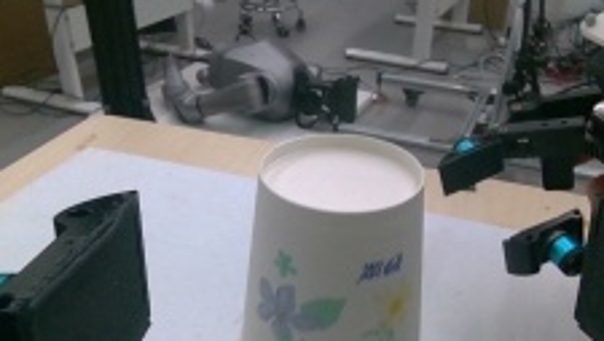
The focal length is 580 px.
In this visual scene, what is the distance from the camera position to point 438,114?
223.0 cm

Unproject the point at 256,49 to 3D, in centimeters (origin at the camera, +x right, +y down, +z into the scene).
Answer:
(-15.6, -41.2, 205.5)

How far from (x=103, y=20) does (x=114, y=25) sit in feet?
0.088

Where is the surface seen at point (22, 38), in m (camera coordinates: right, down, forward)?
(-1.130, -0.528, 2.424)

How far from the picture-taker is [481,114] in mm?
2075

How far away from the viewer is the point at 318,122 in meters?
2.013

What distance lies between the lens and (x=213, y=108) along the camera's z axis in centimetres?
204.4

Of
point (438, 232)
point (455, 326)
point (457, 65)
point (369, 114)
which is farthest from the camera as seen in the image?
point (457, 65)

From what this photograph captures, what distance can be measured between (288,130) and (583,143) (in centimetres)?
169.6

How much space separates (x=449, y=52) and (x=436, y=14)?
38.2 centimetres

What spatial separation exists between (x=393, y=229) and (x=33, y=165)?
53.1 cm

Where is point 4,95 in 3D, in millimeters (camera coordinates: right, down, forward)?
(-1182, -294, 2357)

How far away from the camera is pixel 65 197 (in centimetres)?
53.2

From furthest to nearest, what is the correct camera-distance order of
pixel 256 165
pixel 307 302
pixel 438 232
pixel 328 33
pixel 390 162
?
1. pixel 328 33
2. pixel 256 165
3. pixel 438 232
4. pixel 390 162
5. pixel 307 302

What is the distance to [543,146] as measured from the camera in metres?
0.335

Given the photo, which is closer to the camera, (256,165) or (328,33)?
(256,165)

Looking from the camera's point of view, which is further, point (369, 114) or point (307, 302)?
point (369, 114)

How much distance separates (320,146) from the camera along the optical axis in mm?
212

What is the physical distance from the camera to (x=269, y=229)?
18.4 cm

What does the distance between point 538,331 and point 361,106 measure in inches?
74.48

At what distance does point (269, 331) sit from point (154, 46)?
278.1cm

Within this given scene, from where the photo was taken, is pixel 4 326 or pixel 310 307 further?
pixel 310 307

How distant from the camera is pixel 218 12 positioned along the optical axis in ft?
11.146
